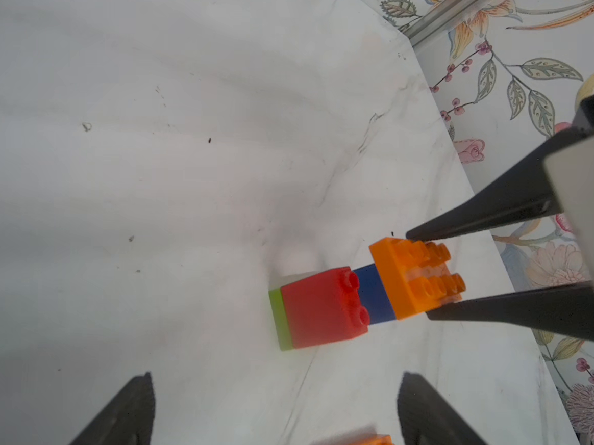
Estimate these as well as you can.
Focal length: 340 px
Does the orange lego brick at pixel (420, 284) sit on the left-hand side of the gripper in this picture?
No.
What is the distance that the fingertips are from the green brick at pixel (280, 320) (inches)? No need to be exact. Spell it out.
Four inches.
